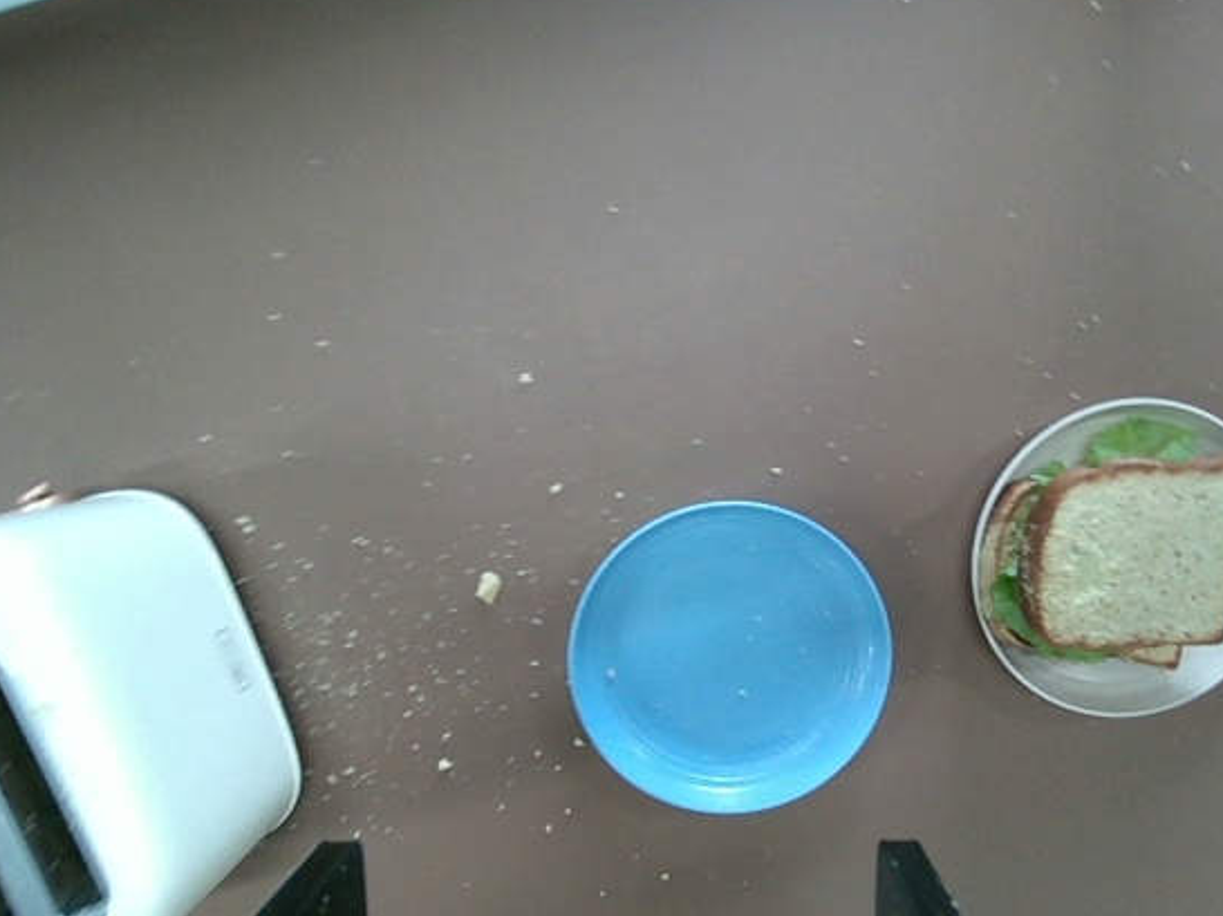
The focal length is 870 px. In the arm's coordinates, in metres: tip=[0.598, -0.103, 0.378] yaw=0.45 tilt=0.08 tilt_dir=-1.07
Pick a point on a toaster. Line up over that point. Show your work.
Toaster: pixel (126, 758)
Where the gripper would land: (660, 534)
Offset right in the picture ~ -0.248 m
Offset up in the picture ~ -0.076 m
Picture right, in the arm's axes = (cos(yaw), sin(yaw)) = (cos(0.45), sin(0.45)) = (0.900, 0.435)
Picture up, in the arm's axes = (-sin(yaw), cos(yaw)) = (-0.435, 0.900)
Move = offset right * picture right + offset up * picture up = -0.248 * (0.900, 0.435) + (-0.076) * (-0.435, 0.900) = (-0.190, -0.176) m
Goal = tip + move = (0.598, -0.103) + (-0.190, -0.176) = (0.408, -0.279) m
Length of the move = sqrt((-0.190)**2 + (-0.176)**2) = 0.259 m
Lined up before the move (within 0.02 m)? 0.259 >= 0.02, so no
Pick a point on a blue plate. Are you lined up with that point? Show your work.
Blue plate: pixel (729, 650)
Where the gripper would land: (660, 534)
Offset right in the picture ~ 0.041 m
Offset up in the picture ~ -0.076 m
Picture right, in the arm's axes = (cos(yaw), sin(yaw)) = (cos(0.45), sin(0.45)) = (0.900, 0.435)
Picture up, in the arm's axes = (-sin(yaw), cos(yaw)) = (-0.435, 0.900)
Move = offset right * picture right + offset up * picture up = 0.041 * (0.900, 0.435) + (-0.076) * (-0.435, 0.900) = (0.070, -0.051) m
Goal = tip + move = (0.598, -0.103) + (0.070, -0.051) = (0.668, -0.154) m
Length of the move = sqrt(0.070**2 + (-0.051)**2) = 0.087 m
Lined up (within 0.02 m)? 0.087 >= 0.02, so no
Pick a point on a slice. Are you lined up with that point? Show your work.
Slice: pixel (1132, 543)
Where the gripper would land: (660, 534)
Offset right in the picture ~ 0.263 m
Offset up in the picture ~ -0.003 m
Picture right, in the arm's axes = (cos(yaw), sin(yaw)) = (cos(0.45), sin(0.45)) = (0.900, 0.435)
Picture up, in the arm's axes = (-sin(yaw), cos(yaw)) = (-0.435, 0.900)
Move = offset right * picture right + offset up * picture up = 0.263 * (0.900, 0.435) + (-0.003) * (-0.435, 0.900) = (0.238, 0.112) m
Goal = tip + move = (0.598, -0.103) + (0.238, 0.112) = (0.836, 0.009) m
Length of the move = sqrt(0.238**2 + 0.112**2) = 0.263 m
Lined up (within 0.02 m)? 0.263 >= 0.02, so no
